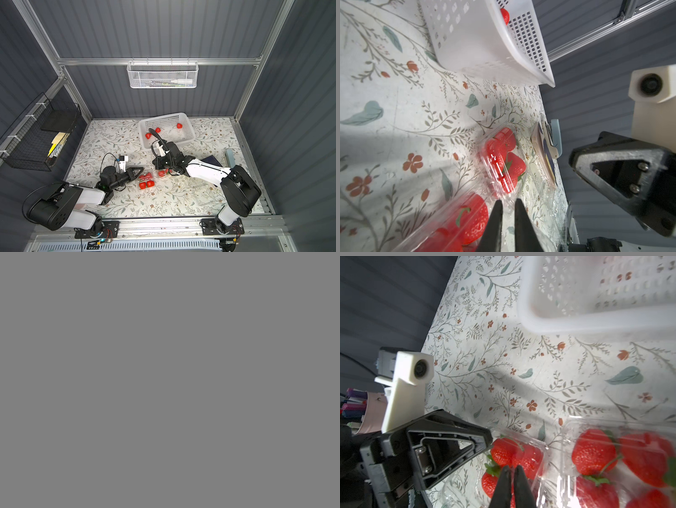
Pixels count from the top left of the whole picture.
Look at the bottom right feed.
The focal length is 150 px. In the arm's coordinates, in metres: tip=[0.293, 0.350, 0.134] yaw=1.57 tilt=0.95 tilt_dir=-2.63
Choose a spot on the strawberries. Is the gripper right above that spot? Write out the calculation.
Strawberries: at (593, 451)
Going straight down, the gripper lands at: (570, 459)
Error right in the picture: about 0.033 m
Error up in the picture: about 0.010 m
Picture right, in the arm's axes = (cos(yaw), sin(yaw)) = (cos(1.57), sin(1.57)) = (0.001, 1.000)
Picture up, in the arm's axes = (-sin(yaw), cos(yaw)) = (-1.000, 0.001)
Move = error right * picture right + error up * picture up = 0.033 * (0.001, 1.000) + 0.010 * (-1.000, 0.001) = (-0.010, 0.033) m
New position = tip + move = (0.293, 0.350) + (-0.010, 0.033) = (0.283, 0.383) m
Length of the move = sqrt((-0.010)^2 + 0.033^2) = 0.034 m
Lined up (within 0.02 m)? 0.034 >= 0.02, so no
